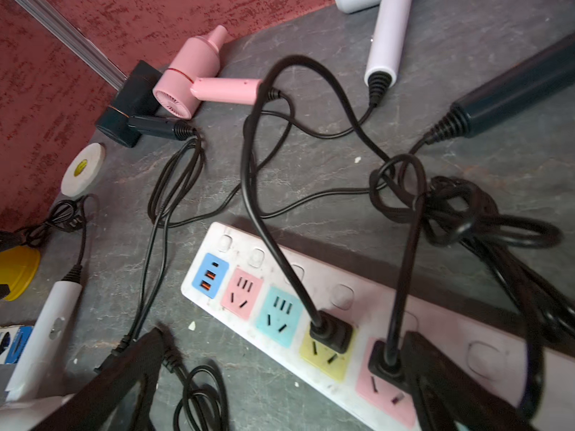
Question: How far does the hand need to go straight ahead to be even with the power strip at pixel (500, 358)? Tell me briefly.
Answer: Roughly 2.3 cm ahead of the tips.

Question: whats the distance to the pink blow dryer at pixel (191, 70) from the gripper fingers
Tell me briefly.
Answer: Looks like 42.1 cm.

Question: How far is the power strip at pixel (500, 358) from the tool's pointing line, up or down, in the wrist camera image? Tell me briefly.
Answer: Jog 3.8 cm down.

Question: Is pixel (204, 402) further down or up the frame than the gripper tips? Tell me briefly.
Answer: Pixel (204, 402) is further down in the frame.

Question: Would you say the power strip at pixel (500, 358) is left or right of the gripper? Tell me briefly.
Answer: Right, no doubt.

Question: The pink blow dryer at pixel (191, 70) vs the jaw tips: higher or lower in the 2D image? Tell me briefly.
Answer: The pink blow dryer at pixel (191, 70) is higher in the 2D image.

